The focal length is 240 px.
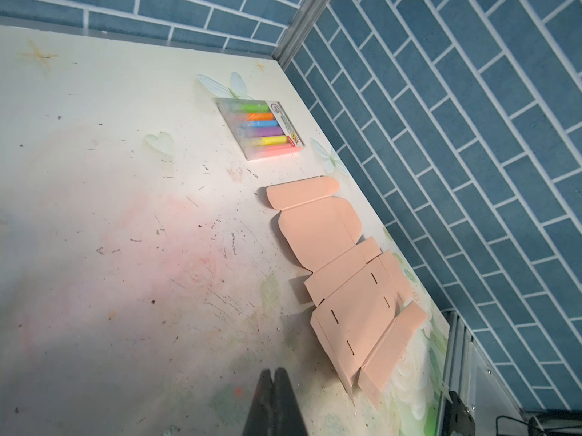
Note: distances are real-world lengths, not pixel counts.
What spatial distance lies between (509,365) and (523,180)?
1.366ft

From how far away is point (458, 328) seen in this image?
60.3 cm

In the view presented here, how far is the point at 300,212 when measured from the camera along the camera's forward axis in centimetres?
41.0

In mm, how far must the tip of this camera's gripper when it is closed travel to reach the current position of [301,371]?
226

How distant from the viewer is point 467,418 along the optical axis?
439mm

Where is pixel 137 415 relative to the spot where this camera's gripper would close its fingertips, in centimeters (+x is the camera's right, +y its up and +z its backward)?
(-11.4, -8.8, -8.4)

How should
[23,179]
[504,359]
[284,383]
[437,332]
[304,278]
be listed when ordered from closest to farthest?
[284,383] → [23,179] → [304,278] → [437,332] → [504,359]

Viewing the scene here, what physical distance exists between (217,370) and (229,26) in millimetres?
554

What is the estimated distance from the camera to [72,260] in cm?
19.3

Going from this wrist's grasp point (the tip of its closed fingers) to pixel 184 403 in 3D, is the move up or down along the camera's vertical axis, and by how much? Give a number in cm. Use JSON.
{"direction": "down", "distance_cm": 9.4}

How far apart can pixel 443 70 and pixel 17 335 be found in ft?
2.248

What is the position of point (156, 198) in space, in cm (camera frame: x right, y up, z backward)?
(-15.3, 2.0, -26.6)

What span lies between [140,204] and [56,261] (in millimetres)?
87

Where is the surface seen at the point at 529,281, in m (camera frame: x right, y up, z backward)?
(0.484, -0.124, -0.534)

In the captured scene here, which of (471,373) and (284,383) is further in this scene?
(471,373)

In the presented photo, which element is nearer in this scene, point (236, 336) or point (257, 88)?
point (236, 336)

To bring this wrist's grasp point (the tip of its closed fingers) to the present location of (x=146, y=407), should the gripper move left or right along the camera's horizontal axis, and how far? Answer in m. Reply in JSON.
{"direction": "left", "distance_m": 0.109}

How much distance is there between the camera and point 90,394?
0.533 ft

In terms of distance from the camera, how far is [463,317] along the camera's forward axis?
627 mm

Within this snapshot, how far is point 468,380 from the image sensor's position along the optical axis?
1.730 ft

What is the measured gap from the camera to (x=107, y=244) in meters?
0.215

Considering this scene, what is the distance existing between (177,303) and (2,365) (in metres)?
0.121

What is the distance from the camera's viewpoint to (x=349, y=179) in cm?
58.5

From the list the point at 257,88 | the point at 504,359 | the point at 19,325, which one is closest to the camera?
the point at 19,325

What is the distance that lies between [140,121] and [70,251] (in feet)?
0.560

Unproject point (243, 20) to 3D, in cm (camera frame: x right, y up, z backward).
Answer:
(-9.7, 35.7, -50.3)

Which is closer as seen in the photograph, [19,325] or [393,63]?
[19,325]
